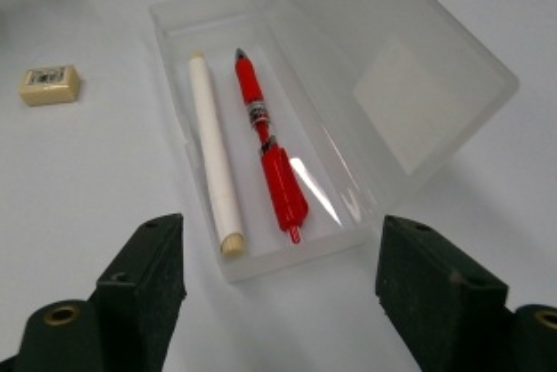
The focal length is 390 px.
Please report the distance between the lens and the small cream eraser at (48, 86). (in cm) 24.0 centimeters
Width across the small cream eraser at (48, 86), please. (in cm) 2.3 centimeters
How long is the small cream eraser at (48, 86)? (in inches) 1.5 inches
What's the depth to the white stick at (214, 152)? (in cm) 20.1 centimeters
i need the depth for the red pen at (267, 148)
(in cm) 20.4 centimeters
